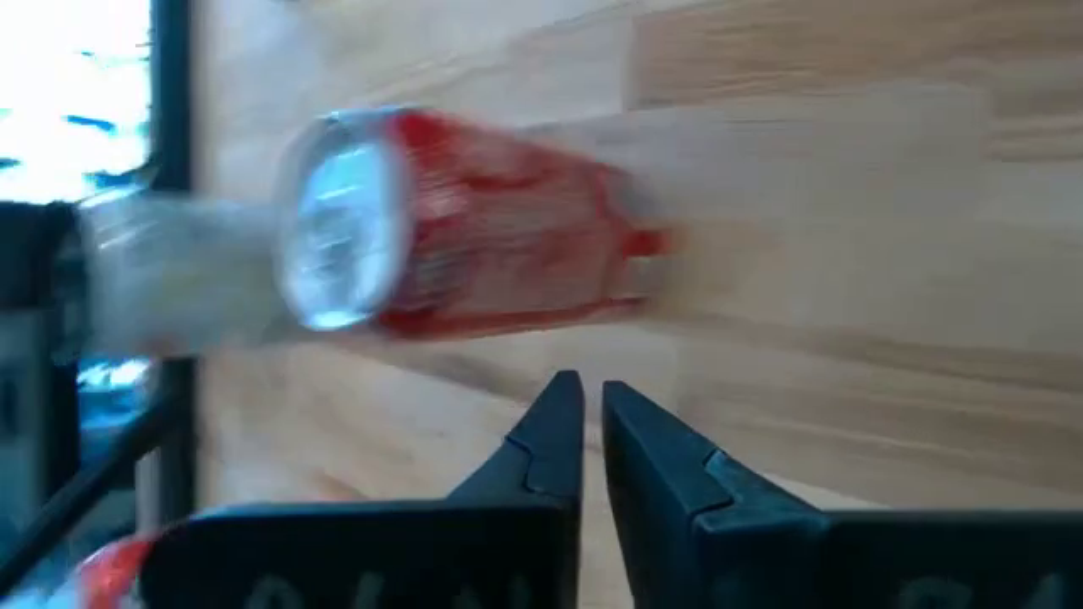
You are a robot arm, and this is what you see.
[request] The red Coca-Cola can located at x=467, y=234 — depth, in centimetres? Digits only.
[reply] 14.5
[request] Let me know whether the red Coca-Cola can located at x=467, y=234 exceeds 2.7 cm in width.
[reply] yes
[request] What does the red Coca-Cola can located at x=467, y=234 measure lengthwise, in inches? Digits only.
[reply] 5.3
